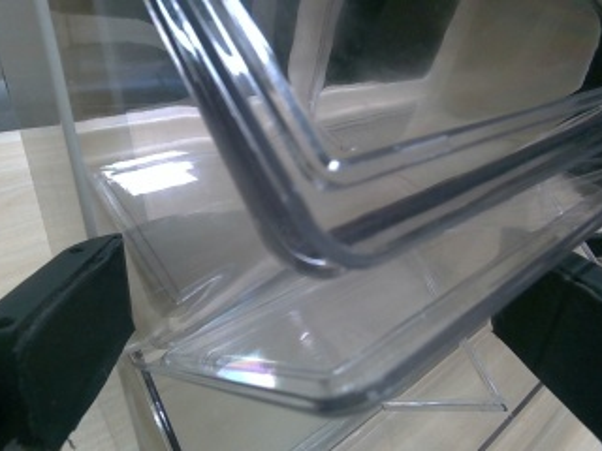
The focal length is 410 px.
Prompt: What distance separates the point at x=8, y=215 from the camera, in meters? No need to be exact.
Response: About 0.29 m from the camera.

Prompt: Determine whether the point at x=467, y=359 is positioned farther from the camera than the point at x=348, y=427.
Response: Yes

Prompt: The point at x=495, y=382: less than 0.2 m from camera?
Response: No

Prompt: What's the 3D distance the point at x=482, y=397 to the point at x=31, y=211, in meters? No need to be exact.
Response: About 0.35 m apart.

